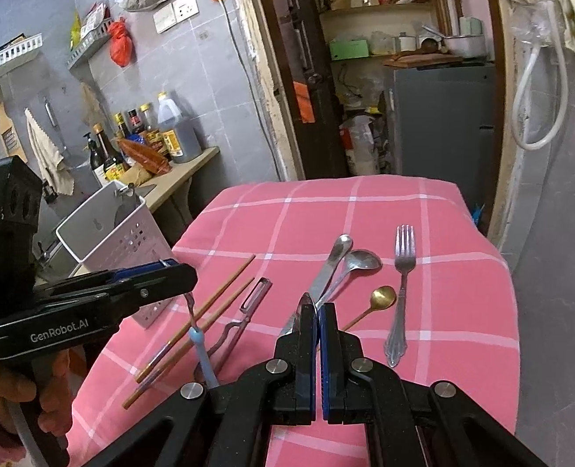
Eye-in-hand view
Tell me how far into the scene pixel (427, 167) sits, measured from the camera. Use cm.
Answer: 103.1
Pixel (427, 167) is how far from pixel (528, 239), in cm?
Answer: 53.2
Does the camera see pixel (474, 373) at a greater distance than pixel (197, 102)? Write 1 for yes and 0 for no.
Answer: 0
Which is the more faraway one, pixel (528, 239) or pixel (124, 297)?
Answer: pixel (528, 239)
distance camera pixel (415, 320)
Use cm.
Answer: 21.9
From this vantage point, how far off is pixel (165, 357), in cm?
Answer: 27.3
